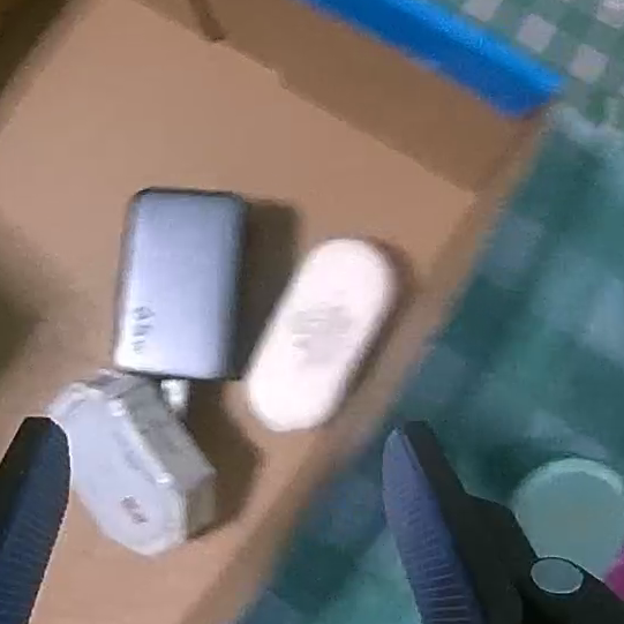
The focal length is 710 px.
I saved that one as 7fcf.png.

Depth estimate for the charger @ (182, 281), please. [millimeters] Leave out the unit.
239
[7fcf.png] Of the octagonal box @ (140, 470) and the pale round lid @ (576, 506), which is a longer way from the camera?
octagonal box
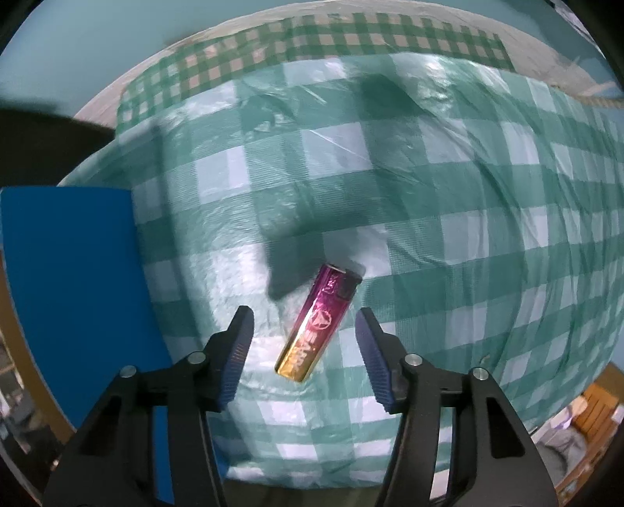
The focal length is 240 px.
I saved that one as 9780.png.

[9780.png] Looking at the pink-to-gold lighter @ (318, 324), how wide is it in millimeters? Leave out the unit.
23
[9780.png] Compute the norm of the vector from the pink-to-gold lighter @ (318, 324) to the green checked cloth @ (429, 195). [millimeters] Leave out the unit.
95
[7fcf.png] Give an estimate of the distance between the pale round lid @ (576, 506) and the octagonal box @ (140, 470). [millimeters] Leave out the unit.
141
